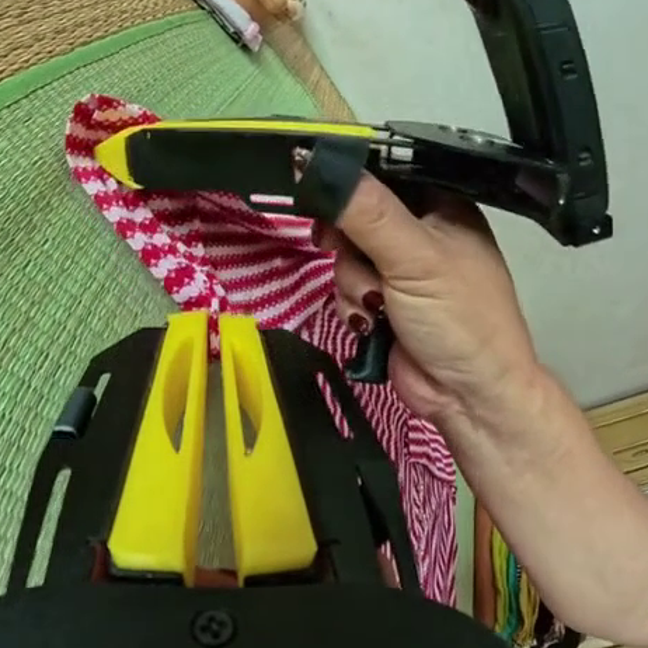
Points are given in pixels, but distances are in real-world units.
The distance of the spot at column 139, row 606 from the spot at column 197, row 608 is about 0.8 cm.
The spot at column 378, row 619 appears at a camera distance of 5.0 cm.
Along the camera's viewing axis, the spot at column 197, row 608 is 4.6 cm out.
In this image, the depth of the spot at column 34, row 609 is roughly 3.7 cm.
The image puts the spot at column 139, row 606 at a depth of 4.3 cm.
